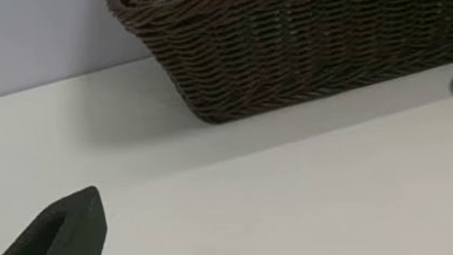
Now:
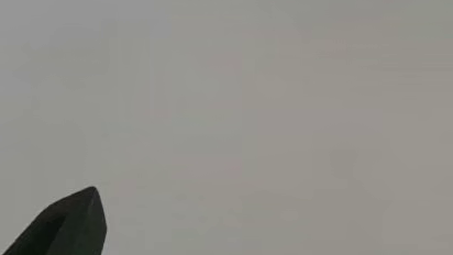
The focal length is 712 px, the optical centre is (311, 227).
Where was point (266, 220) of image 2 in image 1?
out of view
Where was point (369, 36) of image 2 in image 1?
[243, 251]
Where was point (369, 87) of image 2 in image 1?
out of view
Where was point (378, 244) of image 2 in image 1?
out of view
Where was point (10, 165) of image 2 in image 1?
out of view
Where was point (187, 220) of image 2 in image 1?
out of view
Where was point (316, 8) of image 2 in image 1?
[192, 230]
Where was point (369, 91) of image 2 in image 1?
out of view
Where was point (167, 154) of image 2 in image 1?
out of view
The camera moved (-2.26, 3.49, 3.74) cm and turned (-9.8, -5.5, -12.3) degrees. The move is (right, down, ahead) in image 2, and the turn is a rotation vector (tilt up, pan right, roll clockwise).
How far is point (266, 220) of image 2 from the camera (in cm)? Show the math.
Same point in image 1: out of view, so can't triangulate
Estimated depth ~ 25.4 cm
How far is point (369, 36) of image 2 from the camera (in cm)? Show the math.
Same point in image 1: (243, 251)
Lens distortion: small
Corrected for the turn = (243, 251) rotated by (9.8, 5.5, 12.3) degrees = (320, 122)
Parallax in y = 122 - 36 = 86 px
Pixels from centre = 122 - 227 = -105 px
Depth = (focal length * move down - pixels from centre * move ahead) / parallax = (712 * 3.49 - (-105) * 3.74) / 86 = (2484.88 - (-392.7)) / 86 = 2877.58 / 86 = 33.5 cm
